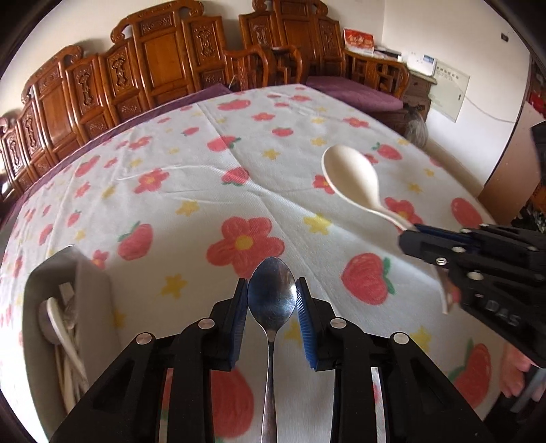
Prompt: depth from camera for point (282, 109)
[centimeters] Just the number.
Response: 38.7

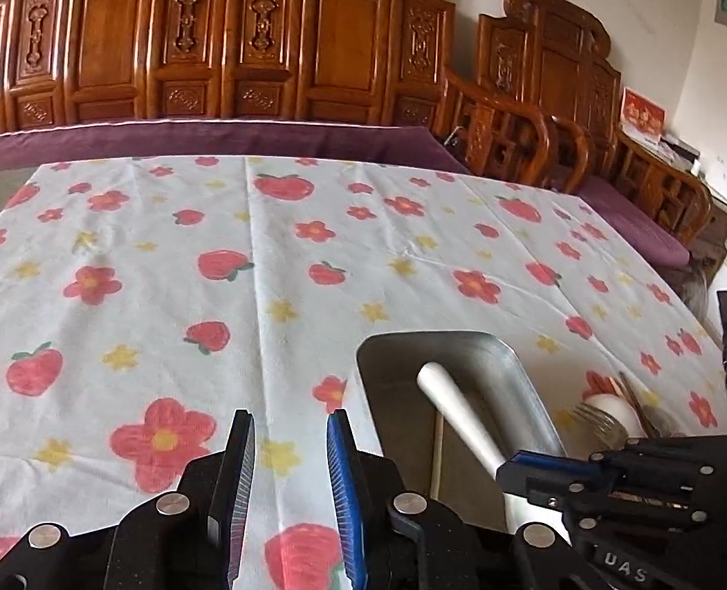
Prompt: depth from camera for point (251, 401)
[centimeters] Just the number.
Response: 27.6

